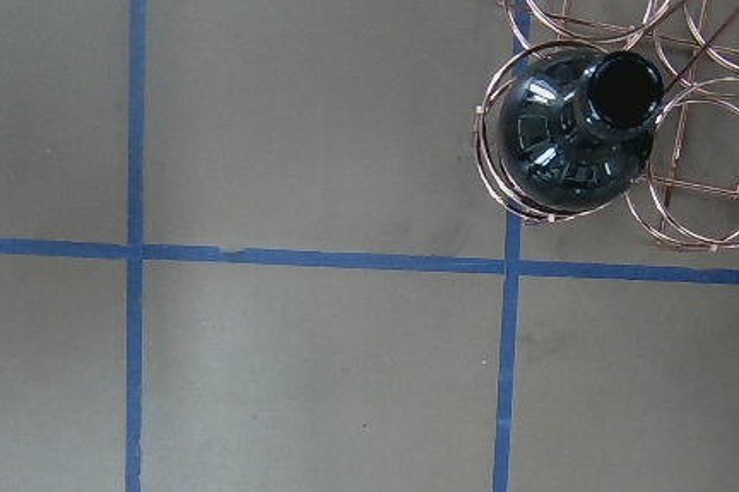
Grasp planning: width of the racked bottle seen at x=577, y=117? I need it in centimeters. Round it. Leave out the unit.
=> 7
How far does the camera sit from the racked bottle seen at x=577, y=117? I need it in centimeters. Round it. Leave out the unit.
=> 28
